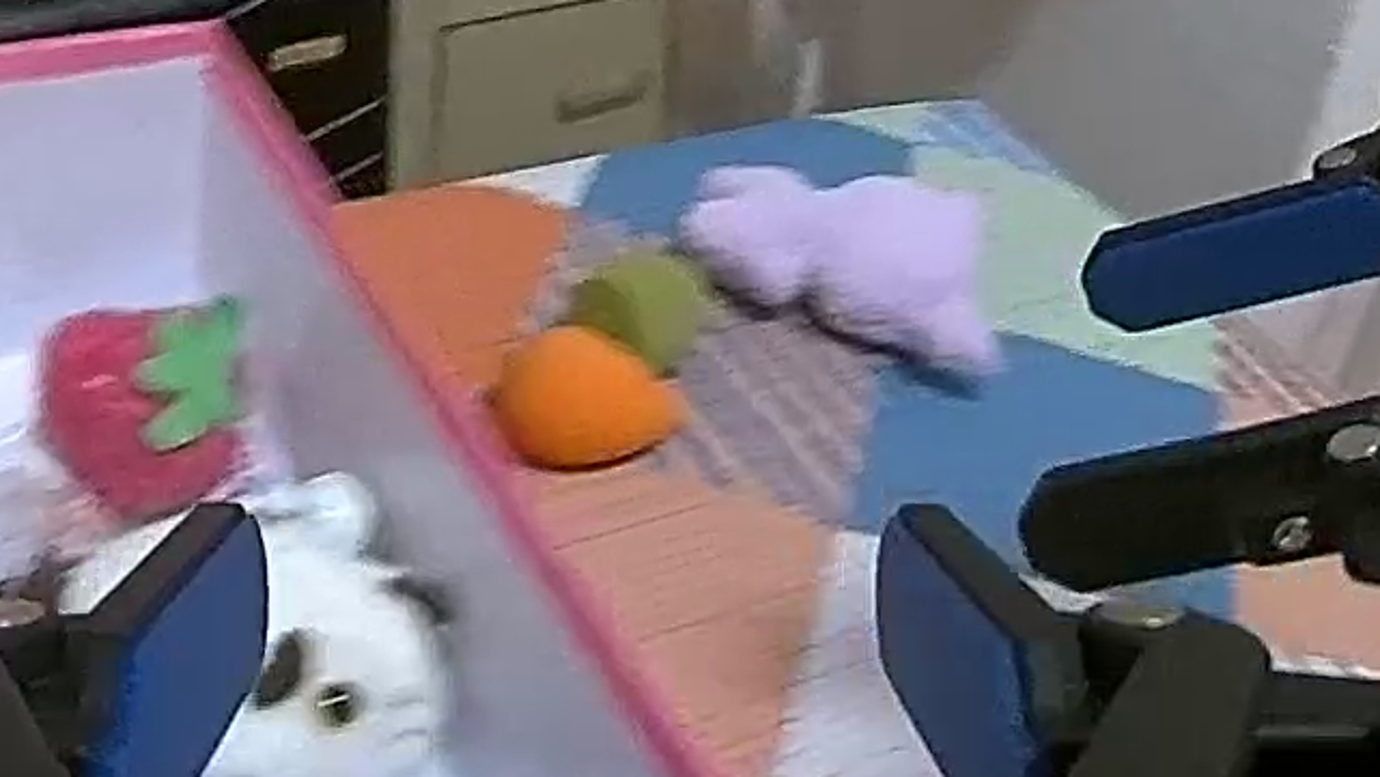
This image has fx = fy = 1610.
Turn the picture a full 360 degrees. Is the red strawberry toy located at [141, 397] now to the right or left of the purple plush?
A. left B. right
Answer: A
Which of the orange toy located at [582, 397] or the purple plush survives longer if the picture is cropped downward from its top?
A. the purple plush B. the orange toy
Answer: B
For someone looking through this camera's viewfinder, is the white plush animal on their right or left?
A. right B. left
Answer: B
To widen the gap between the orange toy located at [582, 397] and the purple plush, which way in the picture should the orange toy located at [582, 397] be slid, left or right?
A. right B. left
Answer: B
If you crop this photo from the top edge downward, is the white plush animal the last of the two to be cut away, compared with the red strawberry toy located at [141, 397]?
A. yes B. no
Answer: A
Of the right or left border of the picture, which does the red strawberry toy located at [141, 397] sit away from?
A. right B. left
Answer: A
